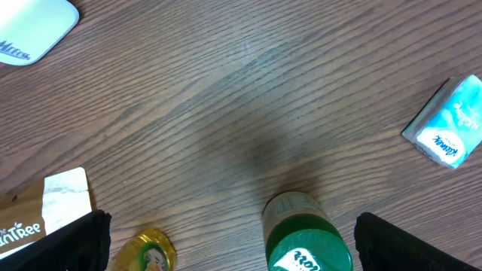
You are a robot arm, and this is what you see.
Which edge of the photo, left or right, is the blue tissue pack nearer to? Right
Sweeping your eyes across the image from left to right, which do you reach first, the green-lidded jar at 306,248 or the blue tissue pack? The green-lidded jar
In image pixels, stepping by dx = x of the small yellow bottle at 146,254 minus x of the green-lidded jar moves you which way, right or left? Left
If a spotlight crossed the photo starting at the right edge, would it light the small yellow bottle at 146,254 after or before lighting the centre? After
